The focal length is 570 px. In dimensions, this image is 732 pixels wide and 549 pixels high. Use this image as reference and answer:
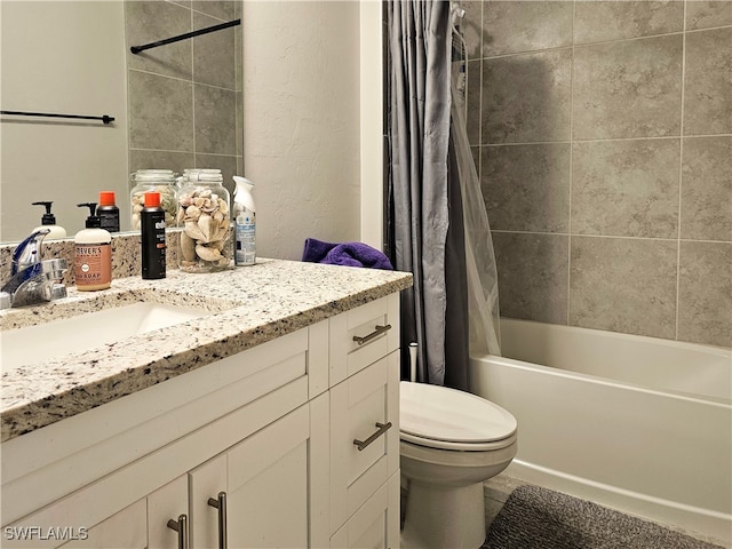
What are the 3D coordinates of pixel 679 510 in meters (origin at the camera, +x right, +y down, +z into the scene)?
(1.05, 0.79, 1.89)

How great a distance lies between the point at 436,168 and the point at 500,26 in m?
1.20

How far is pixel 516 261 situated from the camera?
284cm

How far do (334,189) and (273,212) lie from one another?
0.33m

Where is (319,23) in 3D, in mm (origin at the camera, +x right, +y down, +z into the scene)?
(-160, -865, 1947)

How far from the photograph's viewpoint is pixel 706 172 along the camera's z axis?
2354 millimetres

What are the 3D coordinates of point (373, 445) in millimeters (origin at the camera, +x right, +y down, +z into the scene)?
(16, 371, 1227)

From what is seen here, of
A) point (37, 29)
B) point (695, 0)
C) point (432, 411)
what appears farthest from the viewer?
point (695, 0)

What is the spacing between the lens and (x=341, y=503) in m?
1.12

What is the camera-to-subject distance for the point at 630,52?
2465 mm

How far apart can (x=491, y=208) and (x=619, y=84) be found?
0.80 metres

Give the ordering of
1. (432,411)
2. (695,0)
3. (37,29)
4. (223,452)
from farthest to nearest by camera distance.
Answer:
(695,0)
(432,411)
(37,29)
(223,452)

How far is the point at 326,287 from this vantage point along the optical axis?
1175 millimetres

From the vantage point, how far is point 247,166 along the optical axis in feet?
5.70

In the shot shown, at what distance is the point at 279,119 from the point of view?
1808 mm

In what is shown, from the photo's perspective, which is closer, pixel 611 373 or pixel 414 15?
pixel 414 15

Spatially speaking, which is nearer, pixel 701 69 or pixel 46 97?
pixel 46 97

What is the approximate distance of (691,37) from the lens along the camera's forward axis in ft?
7.66

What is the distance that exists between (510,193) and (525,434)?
121cm

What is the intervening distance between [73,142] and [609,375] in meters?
2.33

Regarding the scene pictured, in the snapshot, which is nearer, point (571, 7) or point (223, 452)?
point (223, 452)

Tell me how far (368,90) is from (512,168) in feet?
3.23

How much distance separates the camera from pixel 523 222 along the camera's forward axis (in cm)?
280
